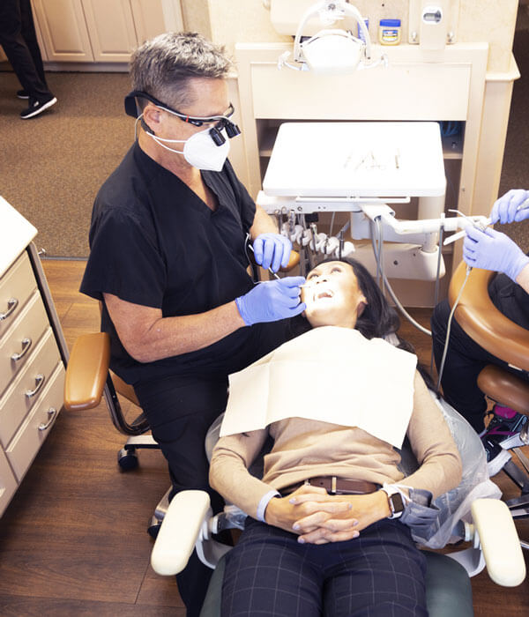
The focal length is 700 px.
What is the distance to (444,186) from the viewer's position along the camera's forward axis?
1.68 meters

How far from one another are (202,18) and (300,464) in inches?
75.6

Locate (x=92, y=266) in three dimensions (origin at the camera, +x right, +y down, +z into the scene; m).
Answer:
(-0.34, -0.08, 1.37)

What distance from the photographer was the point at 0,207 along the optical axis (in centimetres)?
192

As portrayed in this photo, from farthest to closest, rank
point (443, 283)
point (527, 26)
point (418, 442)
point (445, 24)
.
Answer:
point (527, 26) → point (443, 283) → point (445, 24) → point (418, 442)

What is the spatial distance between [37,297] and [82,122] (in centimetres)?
225

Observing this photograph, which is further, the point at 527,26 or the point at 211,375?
the point at 527,26

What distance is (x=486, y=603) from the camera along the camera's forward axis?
5.14ft

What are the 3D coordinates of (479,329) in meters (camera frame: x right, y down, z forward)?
(0.43, 0.04, 1.39)

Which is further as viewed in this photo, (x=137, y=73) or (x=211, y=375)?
(x=211, y=375)

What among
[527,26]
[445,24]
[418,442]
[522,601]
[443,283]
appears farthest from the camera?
[527,26]

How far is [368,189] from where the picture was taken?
5.49 feet

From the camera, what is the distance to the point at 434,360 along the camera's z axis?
1.85m

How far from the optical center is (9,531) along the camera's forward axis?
6.02 feet

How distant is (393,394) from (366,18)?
3.85 ft

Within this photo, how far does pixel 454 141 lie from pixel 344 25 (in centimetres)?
50

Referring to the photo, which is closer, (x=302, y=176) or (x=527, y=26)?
(x=302, y=176)

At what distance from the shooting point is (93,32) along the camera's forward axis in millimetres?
4281

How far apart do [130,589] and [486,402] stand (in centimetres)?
99

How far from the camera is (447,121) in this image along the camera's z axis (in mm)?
2191

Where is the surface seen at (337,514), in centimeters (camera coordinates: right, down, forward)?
(12, 34, 115)

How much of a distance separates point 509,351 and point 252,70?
1.18 metres

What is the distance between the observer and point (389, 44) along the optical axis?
198cm
